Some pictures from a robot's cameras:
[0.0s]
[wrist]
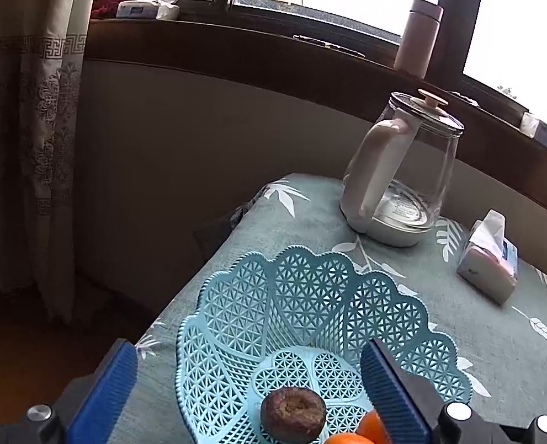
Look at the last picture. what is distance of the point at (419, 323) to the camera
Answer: 26 cm.
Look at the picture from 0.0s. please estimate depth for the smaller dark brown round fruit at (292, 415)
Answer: 18 cm.
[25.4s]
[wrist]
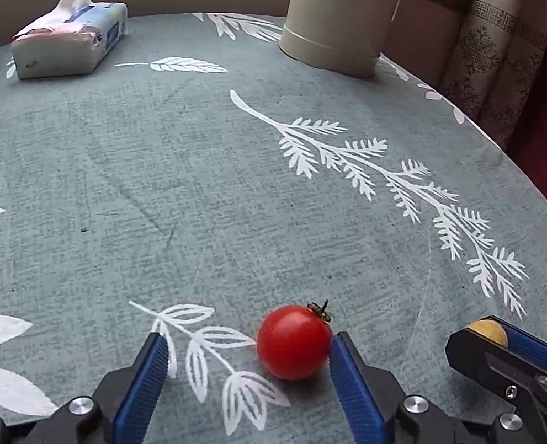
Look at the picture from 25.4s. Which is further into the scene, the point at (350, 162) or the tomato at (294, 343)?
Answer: The point at (350, 162).
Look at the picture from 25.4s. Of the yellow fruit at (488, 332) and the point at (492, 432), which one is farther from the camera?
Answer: The yellow fruit at (488, 332).
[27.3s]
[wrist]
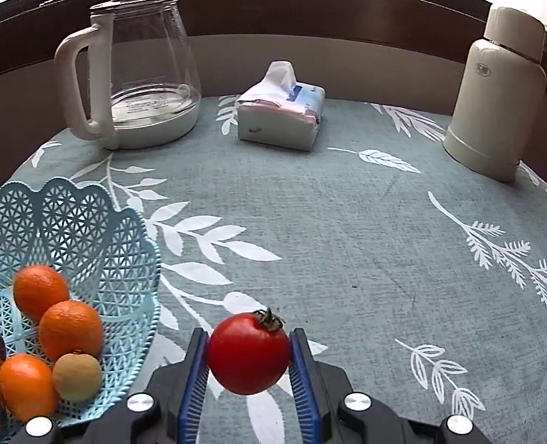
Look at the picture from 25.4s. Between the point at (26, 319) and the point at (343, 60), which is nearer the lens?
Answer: The point at (26, 319).
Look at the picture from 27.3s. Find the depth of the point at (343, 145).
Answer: 42 cm.
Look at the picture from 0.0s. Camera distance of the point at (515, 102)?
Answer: 63 cm.
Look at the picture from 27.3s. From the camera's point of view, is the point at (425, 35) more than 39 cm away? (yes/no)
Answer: Yes.
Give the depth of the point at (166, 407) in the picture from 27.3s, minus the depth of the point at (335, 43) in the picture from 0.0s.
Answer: -60 cm.
